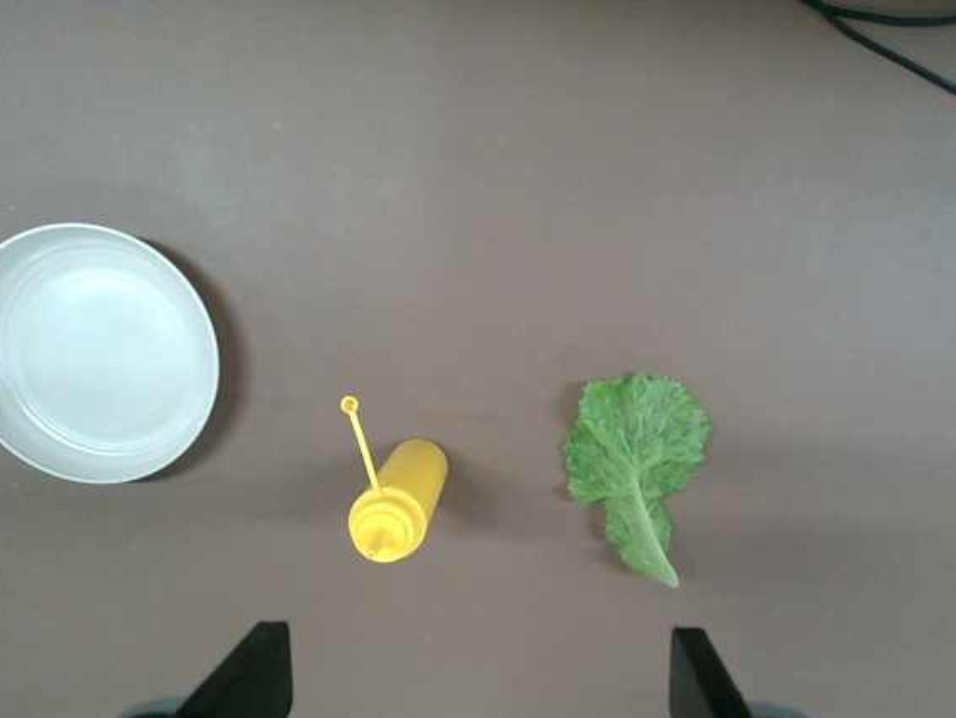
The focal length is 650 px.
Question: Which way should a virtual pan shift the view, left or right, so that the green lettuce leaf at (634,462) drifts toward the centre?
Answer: Right.

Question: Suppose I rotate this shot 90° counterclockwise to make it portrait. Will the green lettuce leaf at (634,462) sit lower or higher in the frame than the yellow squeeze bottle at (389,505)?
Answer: Higher.

